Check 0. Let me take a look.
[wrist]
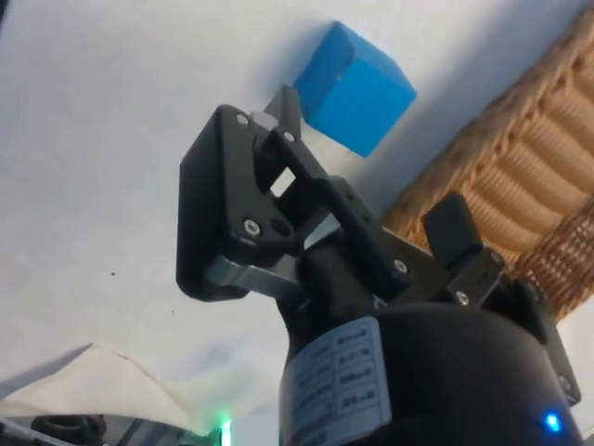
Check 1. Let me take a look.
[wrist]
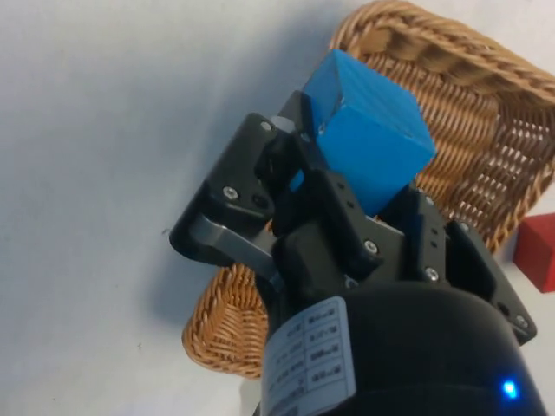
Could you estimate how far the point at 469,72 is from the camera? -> Estimated at 34.4 cm.
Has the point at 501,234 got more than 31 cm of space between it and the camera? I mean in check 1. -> Yes
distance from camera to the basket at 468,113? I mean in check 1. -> About 38.6 cm.
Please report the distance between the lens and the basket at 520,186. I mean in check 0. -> About 43.6 cm.
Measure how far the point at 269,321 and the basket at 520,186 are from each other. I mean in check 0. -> Close to 24.1 cm.
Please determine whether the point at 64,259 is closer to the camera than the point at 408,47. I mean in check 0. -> No
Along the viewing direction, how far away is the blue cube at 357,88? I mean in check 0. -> 32.3 cm or so.
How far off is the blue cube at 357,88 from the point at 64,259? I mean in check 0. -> Best guess: 26.1 cm.
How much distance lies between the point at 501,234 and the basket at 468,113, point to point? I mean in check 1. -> Around 9.2 cm.
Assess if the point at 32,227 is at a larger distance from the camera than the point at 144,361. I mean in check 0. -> No
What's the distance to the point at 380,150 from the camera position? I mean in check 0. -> Looks like 41.3 cm.
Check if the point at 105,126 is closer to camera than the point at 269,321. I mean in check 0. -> Yes
